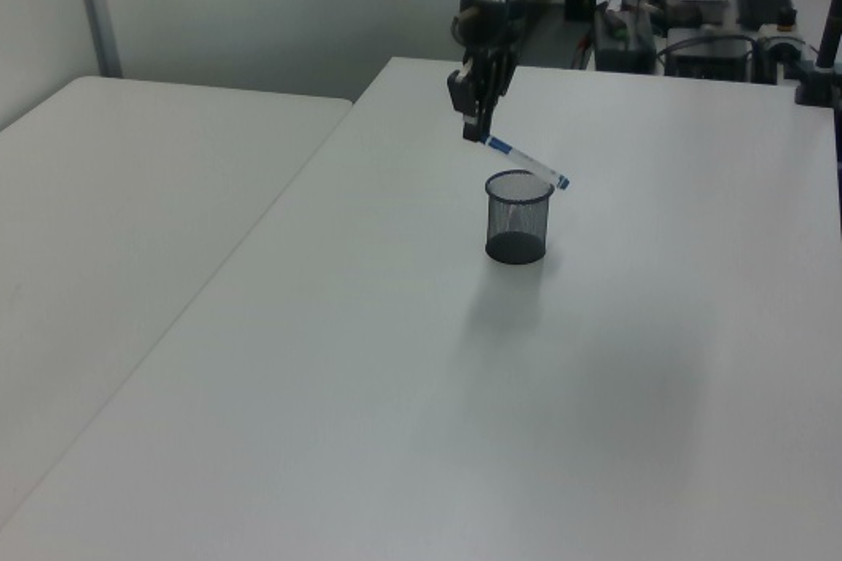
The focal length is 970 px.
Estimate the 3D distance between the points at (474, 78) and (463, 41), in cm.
4.3
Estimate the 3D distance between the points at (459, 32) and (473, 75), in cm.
5.1
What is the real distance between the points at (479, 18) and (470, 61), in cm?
5.2
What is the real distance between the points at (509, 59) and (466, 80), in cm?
9.9
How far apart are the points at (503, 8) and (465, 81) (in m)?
0.088
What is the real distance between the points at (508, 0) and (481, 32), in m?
0.046
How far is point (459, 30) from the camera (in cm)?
110.2
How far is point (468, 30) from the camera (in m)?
1.087
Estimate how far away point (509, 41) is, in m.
1.087
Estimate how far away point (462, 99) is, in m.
1.113
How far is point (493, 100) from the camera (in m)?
1.167
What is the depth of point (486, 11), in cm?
106.3
